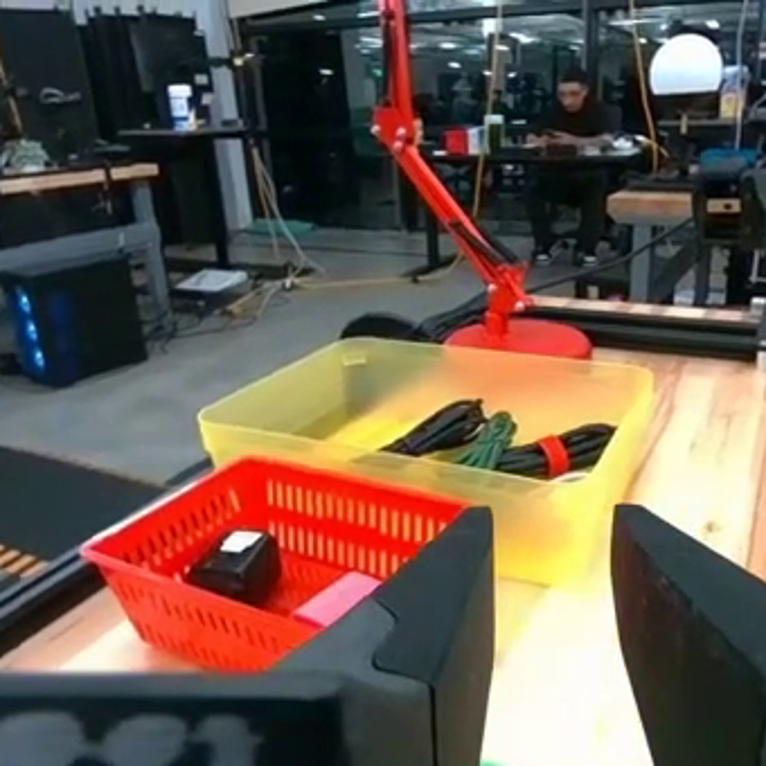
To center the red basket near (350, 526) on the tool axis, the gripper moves 8.8 centimeters left and 13.6 centimeters down.
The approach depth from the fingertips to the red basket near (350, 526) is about 25.1 centimeters.
